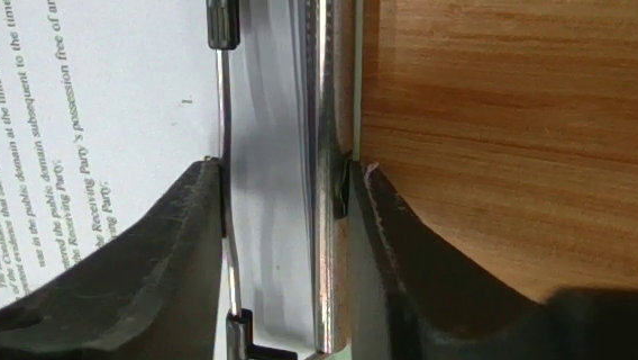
So is the clip located at (288,176) further from the camera than 20 cm, would you say? (Y/N)
N
Find the depth of the point at (28,69). Answer in cm.
Around 18.8 cm
distance camera the point at (439,53)
Answer in cm.
Around 13.4 cm
Compute the depth difference, the point at (337,70) minus the point at (117,254). Answer in cm.
Around 4.0 cm
